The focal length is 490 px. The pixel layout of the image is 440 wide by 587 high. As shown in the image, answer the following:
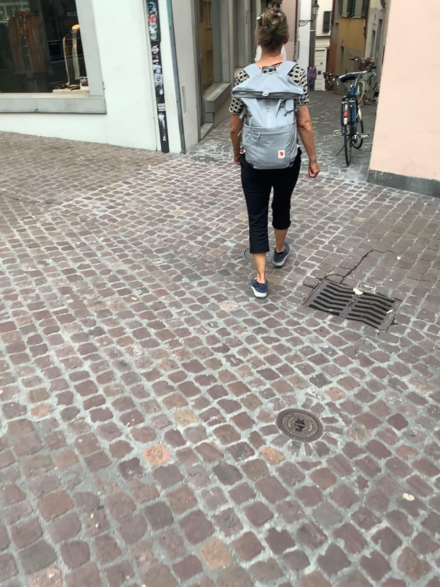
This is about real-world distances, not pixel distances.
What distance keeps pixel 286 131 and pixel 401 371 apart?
1.39 m

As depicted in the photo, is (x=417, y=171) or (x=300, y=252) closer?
(x=300, y=252)

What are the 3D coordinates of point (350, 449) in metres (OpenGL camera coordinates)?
(0.54, -0.67, -2.01)

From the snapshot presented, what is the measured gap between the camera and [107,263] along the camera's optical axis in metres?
3.39

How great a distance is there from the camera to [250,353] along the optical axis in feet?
8.41

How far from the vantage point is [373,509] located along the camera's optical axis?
1.76m

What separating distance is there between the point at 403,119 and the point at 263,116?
2.49 meters

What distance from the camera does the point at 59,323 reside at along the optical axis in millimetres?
2689

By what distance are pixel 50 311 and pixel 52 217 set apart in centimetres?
151

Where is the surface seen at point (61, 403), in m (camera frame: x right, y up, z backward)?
(-0.69, -0.51, -2.13)

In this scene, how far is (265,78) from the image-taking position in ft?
8.52

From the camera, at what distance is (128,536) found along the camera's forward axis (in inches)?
63.1

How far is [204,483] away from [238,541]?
255mm

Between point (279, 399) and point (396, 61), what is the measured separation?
3495 millimetres

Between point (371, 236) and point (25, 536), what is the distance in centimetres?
319

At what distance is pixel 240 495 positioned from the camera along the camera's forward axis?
177cm

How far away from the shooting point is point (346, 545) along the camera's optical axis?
163cm

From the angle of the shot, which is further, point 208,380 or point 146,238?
point 146,238

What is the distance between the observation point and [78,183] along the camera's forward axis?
190 inches

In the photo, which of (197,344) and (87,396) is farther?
(197,344)

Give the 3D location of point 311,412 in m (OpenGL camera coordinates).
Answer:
(0.42, -0.57, -2.20)

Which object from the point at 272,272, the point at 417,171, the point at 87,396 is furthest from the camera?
the point at 417,171

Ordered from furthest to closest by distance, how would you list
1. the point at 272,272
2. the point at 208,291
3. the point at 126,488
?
the point at 272,272 > the point at 208,291 > the point at 126,488
